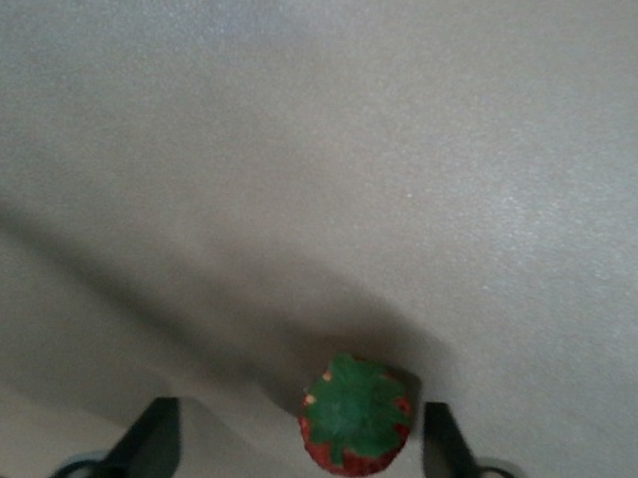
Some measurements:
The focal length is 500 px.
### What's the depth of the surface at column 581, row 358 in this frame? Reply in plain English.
The surface at column 581, row 358 sits about 14.9cm away.

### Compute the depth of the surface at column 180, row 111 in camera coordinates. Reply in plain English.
Estimated at 13.3cm.

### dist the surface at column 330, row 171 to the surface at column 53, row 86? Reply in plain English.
Roughly 7.6cm.

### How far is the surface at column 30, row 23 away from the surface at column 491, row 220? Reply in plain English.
Close to 13.2cm.

